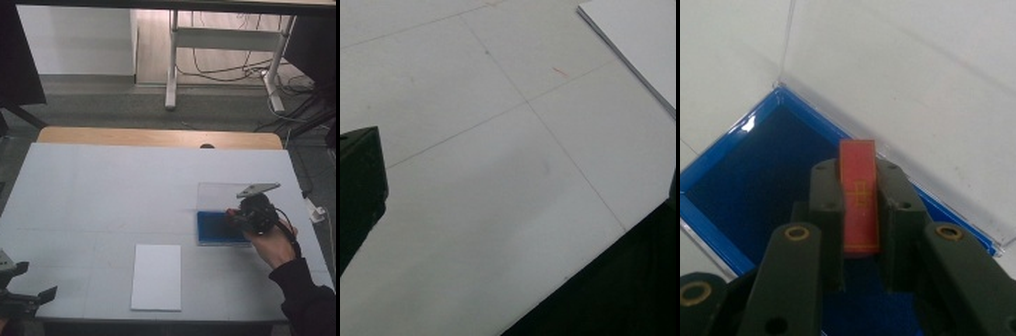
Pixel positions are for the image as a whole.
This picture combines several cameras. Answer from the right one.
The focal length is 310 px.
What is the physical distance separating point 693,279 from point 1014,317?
0.057 meters

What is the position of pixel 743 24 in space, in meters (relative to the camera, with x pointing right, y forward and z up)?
(-0.071, 0.200, 0.097)

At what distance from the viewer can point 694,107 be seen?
17.2 centimetres

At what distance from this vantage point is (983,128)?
0.592ft

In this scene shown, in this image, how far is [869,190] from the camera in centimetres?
9.2

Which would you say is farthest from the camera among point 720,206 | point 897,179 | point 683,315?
point 720,206

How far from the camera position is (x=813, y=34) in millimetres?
201

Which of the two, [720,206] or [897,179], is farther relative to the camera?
[720,206]

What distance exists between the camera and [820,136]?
0.154 m

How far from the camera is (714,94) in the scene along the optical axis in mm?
177

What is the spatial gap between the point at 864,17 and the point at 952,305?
0.200 metres

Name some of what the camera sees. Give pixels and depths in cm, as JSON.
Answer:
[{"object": "open blue box", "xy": [740, 168], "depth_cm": 14.4}]

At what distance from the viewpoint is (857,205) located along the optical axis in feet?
0.295

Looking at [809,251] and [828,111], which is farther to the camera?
[828,111]

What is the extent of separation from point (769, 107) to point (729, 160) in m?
0.035

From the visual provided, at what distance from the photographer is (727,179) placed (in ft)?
0.463

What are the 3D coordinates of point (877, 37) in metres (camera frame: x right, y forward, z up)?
(0.019, 0.202, 0.087)

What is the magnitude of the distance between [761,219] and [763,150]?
3.5 cm
